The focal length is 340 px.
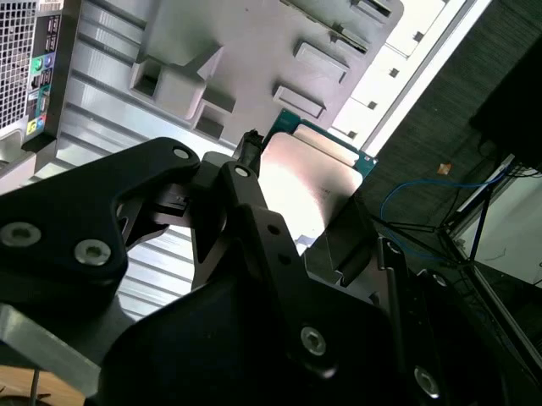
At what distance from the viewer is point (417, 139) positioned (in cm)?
127.5

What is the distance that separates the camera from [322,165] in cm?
14.5

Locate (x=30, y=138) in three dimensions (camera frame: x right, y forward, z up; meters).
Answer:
(-0.257, 0.355, 0.068)

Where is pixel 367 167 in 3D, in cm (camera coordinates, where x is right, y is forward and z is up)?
(4.4, 15.2, 1.5)

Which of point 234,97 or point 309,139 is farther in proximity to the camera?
point 234,97

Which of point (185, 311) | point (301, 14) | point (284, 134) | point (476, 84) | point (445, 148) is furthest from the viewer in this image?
point (445, 148)

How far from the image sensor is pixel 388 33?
0.33 m

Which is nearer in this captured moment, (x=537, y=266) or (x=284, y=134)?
(x=284, y=134)

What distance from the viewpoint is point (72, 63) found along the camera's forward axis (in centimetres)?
34.3

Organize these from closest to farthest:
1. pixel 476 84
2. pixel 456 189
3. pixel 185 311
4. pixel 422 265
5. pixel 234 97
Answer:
pixel 185 311, pixel 234 97, pixel 476 84, pixel 456 189, pixel 422 265

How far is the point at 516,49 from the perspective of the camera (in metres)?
1.09

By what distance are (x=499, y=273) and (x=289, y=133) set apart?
5.957ft

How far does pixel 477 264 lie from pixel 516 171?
0.51 meters

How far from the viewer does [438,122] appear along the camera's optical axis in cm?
123.6

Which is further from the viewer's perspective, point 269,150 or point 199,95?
point 199,95

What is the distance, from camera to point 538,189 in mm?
1230

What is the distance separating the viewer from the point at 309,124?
146mm

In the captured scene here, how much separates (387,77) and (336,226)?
271 millimetres

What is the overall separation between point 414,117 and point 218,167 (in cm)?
127.3

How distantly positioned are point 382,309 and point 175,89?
0.19 meters

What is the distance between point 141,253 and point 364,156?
428 millimetres

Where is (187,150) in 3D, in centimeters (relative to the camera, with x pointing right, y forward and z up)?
(-2.8, 11.2, 1.7)

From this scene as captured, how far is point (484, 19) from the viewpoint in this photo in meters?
1.04
